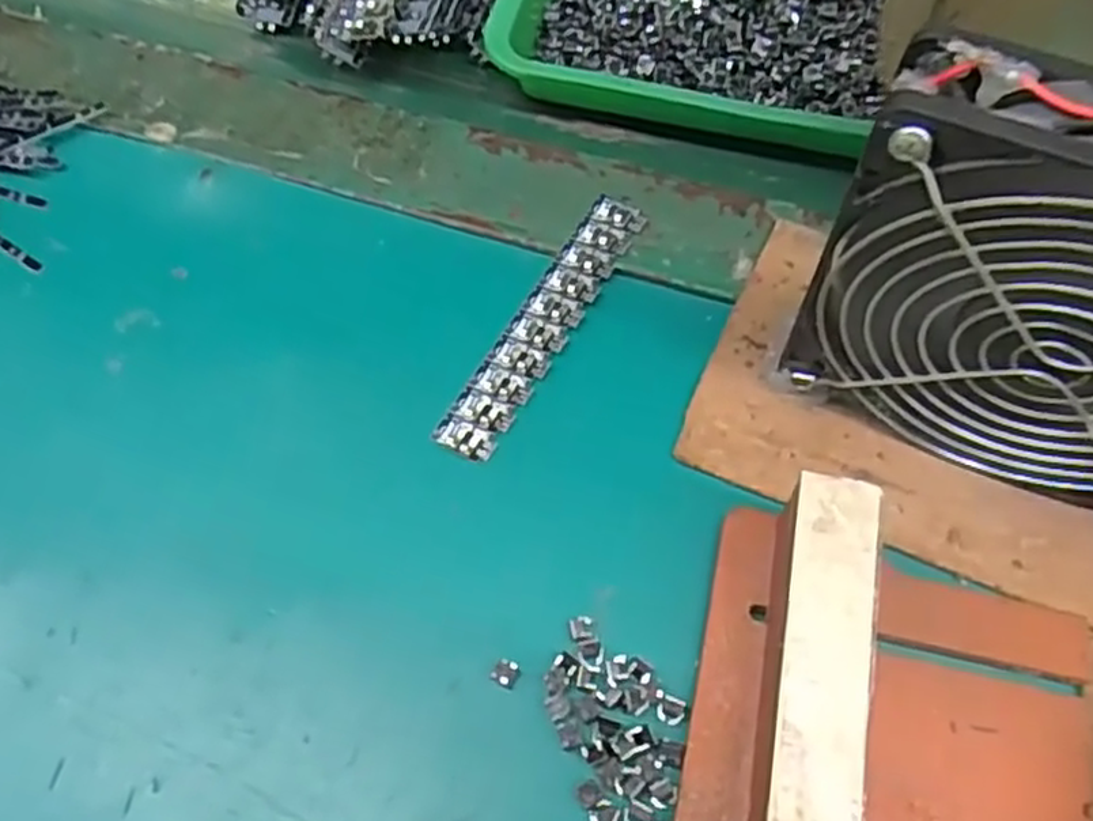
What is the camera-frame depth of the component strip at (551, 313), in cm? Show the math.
Opposite edges: (625, 205), (456, 453)
Real size across the view ≈ 9.9 cm
Apparent size = √((625 − 456)² + (453 − 205)²) = 300 px
Focal length ≈ 920 px
Distance from the camera = focal length × real size / apparent size = 920 × 9.9 / 300 = 30.4 cm
